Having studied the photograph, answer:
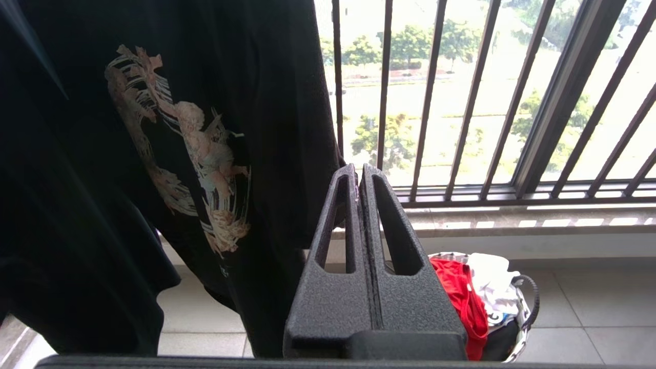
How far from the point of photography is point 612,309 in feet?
4.053

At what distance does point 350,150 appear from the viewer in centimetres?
118.8

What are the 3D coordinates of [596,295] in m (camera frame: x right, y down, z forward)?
(1.021, 0.421, 1.271)

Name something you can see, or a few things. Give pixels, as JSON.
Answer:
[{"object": "garment", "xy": [462, 297]}, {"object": "basket", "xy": [524, 310]}]

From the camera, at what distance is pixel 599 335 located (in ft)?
3.858

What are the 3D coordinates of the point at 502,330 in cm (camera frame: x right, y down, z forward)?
(45.1, 37.8, 86.8)

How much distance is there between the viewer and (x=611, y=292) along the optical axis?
4.186 feet

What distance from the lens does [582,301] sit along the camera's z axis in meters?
1.263

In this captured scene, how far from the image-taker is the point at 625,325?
1.195 metres

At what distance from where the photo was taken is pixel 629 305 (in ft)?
4.065

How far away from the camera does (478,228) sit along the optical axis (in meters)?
1.206
